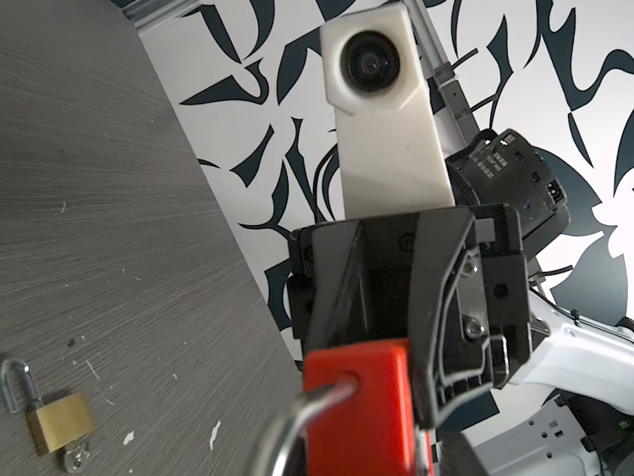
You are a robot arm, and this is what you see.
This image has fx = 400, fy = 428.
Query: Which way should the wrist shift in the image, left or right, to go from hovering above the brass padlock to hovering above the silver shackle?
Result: right
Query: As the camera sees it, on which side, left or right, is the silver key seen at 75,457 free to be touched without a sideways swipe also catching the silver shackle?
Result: left
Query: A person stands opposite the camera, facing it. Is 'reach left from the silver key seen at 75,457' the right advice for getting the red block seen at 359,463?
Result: yes
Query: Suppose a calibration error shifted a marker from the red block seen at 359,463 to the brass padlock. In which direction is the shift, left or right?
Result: left
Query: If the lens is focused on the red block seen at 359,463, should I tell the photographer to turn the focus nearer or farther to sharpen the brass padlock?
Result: farther
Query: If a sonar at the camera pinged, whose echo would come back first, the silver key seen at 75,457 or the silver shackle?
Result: the silver shackle
